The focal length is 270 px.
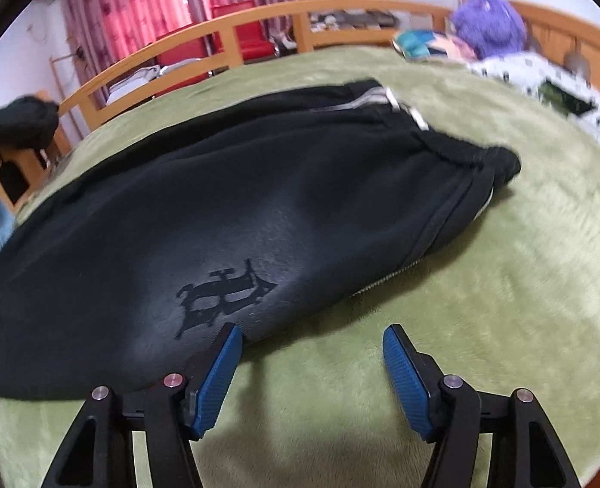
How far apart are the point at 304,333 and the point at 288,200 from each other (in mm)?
98

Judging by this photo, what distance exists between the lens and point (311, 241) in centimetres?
17.0

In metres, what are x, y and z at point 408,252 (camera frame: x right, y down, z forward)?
(0.061, 0.004, 0.142)

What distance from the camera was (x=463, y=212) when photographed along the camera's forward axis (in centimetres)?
15.3

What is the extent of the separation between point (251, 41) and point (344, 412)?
2.208 meters

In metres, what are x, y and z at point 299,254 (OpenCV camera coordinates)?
(0.000, 0.007, 0.165)

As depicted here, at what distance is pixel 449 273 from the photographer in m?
0.150

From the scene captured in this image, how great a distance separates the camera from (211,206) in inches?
7.99

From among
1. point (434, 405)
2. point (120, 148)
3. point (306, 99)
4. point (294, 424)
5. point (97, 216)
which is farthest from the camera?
point (120, 148)

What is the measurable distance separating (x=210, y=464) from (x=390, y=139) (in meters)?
0.282

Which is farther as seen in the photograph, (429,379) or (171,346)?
(171,346)

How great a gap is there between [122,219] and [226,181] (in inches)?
4.29

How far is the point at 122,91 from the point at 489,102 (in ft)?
6.761

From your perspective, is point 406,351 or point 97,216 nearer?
point 406,351

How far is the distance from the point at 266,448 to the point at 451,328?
0.118 metres

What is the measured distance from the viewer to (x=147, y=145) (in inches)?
14.44

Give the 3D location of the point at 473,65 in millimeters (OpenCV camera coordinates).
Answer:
(580, -629, 614)

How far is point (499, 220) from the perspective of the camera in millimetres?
171

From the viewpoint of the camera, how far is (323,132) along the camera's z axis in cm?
23.0

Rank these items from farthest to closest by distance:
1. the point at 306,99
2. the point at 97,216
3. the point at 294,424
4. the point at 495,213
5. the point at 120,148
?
the point at 120,148 → the point at 306,99 → the point at 97,216 → the point at 495,213 → the point at 294,424

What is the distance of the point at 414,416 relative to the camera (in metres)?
0.064

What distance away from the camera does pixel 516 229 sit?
0.530 ft

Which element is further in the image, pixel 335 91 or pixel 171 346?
pixel 335 91
